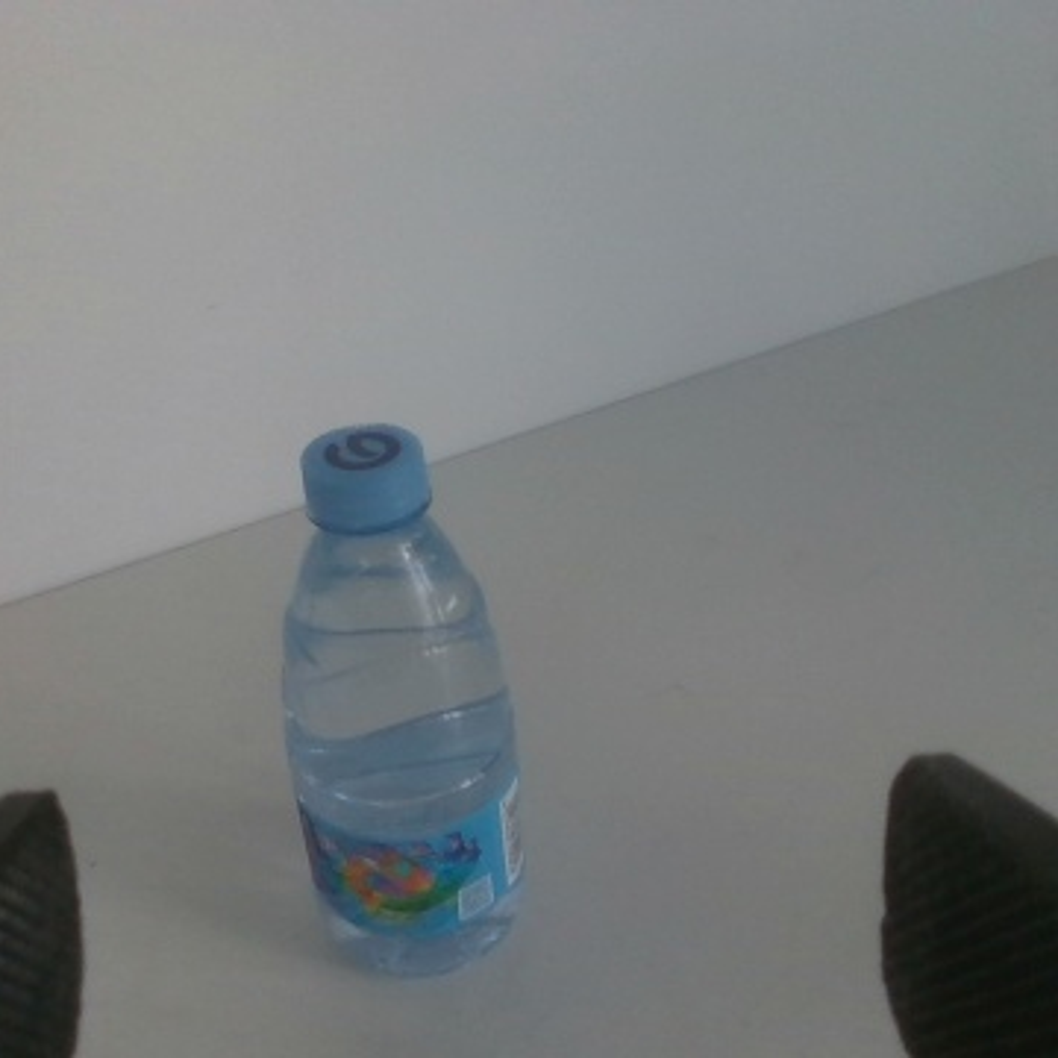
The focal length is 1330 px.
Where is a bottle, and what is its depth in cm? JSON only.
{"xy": [401, 721], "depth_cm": 35.1}
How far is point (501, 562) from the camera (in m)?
0.585
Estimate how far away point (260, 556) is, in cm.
60.6
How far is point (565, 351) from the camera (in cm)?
66.1
